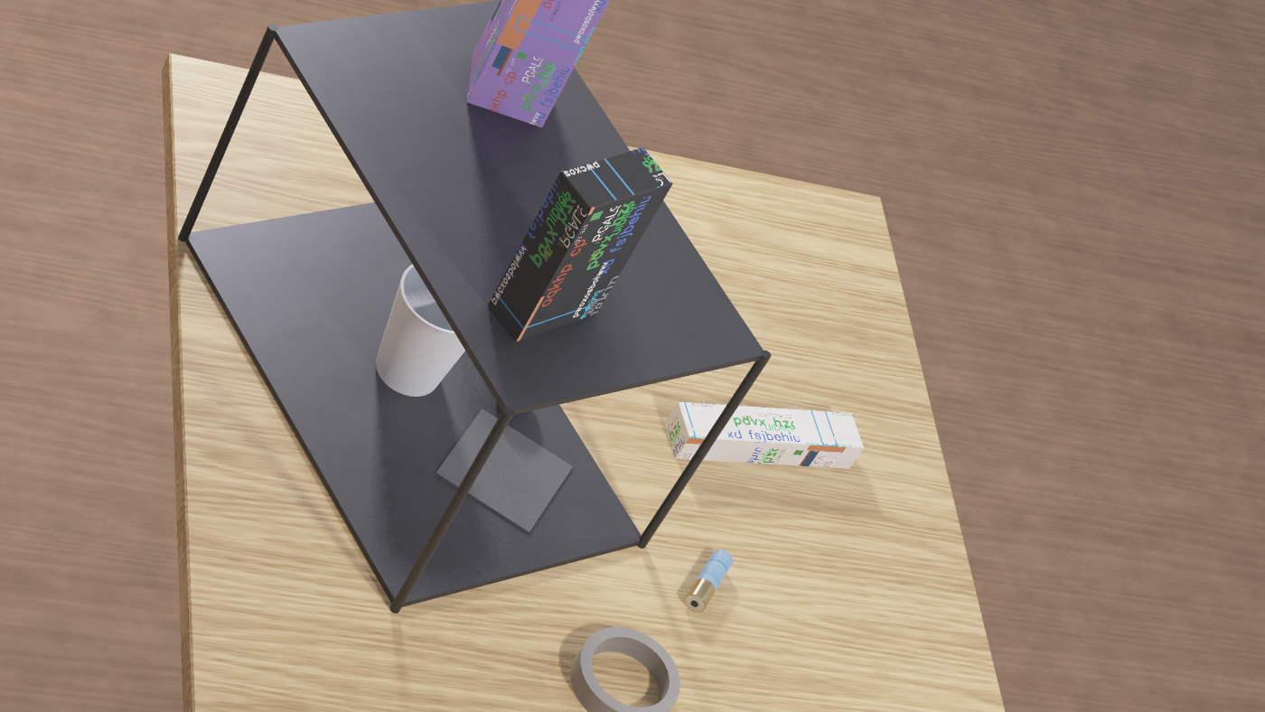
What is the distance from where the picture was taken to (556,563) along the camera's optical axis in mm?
2760

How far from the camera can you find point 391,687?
2.602m

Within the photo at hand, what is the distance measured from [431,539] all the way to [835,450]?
0.545m

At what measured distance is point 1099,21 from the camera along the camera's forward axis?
5.137 metres

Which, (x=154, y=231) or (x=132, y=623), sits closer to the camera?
(x=132, y=623)

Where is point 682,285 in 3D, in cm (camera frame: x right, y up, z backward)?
(4.4, 6.3, -264.8)

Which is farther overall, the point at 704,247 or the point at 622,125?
the point at 622,125

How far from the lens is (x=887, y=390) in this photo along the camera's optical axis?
3104 mm

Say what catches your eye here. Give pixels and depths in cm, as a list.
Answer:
- box (766,435): 293.7 cm

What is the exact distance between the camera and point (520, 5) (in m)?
2.608

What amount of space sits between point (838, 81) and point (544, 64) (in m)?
2.130

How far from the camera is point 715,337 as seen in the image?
262.1cm

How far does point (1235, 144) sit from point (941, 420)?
1.044 metres

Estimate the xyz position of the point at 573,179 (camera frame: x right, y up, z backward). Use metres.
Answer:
(-0.048, 0.143, -2.419)

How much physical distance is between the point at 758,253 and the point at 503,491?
51.1 centimetres

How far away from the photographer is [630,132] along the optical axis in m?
4.457

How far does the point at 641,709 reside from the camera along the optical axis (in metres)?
2.664

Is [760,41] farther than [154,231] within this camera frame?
Yes
